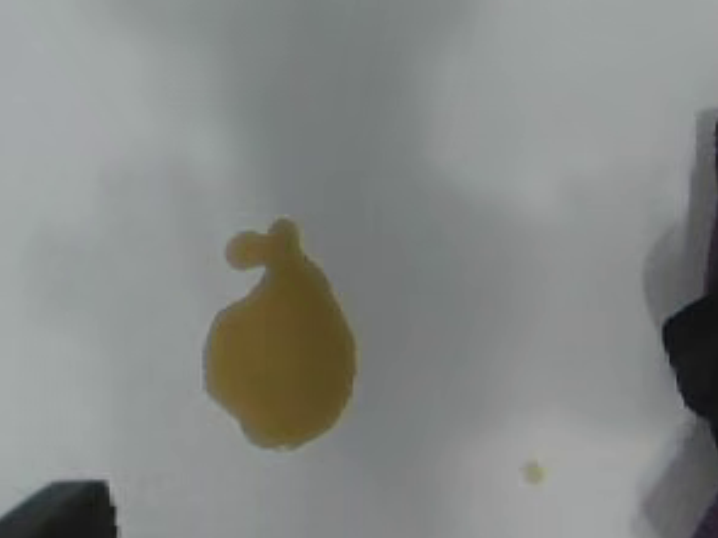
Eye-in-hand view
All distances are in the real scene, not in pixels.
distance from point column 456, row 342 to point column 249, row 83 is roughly 90 millimeters
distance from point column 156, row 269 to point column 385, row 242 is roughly 66 millimeters
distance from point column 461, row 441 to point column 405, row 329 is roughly 31 millimeters
